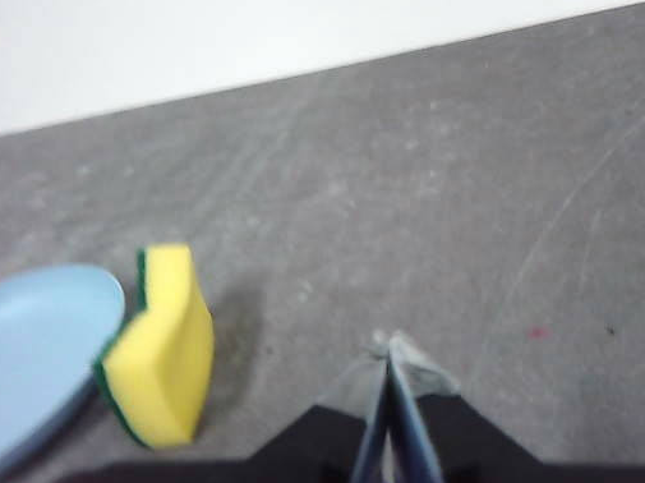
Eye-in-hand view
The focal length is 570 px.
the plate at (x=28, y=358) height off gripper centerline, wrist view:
down by 14.5 cm
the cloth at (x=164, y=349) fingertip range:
19.0 cm
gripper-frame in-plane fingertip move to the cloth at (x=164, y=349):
left by 11.1 cm and down by 8.1 cm
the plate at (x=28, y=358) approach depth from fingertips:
22.2 cm
